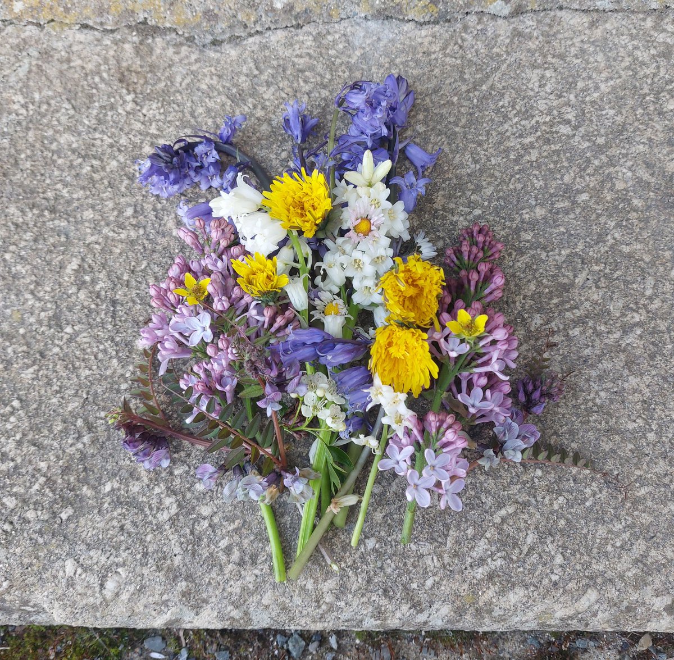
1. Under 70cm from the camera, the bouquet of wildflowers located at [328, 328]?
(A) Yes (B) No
(A)
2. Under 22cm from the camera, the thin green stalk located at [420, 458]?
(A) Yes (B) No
(B)
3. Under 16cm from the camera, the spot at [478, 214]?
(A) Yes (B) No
(B)
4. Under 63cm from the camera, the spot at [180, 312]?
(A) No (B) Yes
(B)
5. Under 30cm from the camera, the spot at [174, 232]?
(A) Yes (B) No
(B)
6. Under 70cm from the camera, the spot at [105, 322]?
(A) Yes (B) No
(A)
